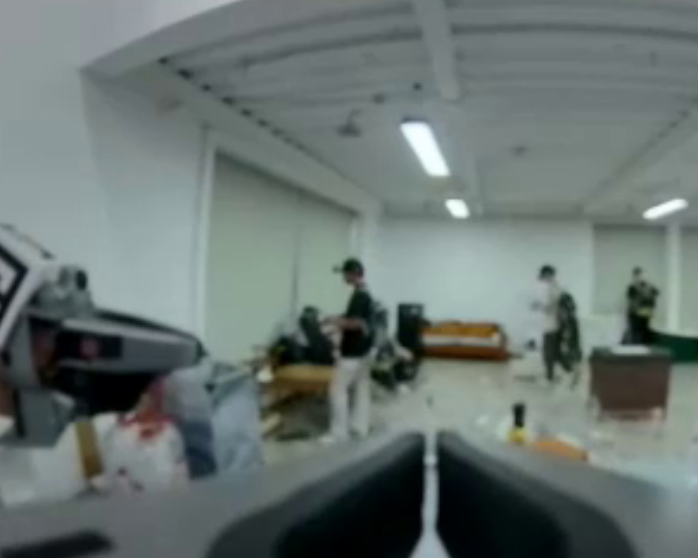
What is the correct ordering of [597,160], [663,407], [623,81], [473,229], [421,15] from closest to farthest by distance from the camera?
[421,15] → [623,81] → [663,407] → [597,160] → [473,229]

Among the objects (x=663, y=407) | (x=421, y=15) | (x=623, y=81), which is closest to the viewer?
(x=421, y=15)

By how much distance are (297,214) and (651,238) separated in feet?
19.41

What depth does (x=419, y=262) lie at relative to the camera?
6.40 meters

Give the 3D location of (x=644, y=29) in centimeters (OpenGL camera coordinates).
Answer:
(160.2, 143.9, -130.5)

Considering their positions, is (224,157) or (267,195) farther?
(267,195)

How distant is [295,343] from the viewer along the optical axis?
15.492ft

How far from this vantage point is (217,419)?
2.50 meters

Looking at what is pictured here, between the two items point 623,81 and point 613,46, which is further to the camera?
point 623,81

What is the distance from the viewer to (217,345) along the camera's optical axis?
3596mm

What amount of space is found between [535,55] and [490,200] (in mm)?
4030

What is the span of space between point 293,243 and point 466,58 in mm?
3330

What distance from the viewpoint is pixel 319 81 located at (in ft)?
8.50

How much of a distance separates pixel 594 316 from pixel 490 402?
2837 mm

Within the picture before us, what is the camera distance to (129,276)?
2.52 meters

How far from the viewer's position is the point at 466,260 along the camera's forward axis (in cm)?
605.0

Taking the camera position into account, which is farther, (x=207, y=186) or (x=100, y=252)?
(x=207, y=186)

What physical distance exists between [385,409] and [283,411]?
1173mm

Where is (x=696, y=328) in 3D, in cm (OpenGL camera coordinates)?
(595.1, -97.4, -436.7)

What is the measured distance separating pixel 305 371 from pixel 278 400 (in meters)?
0.45

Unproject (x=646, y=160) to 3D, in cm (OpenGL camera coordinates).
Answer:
(312.3, 127.9, -284.2)

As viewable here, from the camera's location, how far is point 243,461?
2.73 m

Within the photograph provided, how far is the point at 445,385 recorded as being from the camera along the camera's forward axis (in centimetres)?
481.7
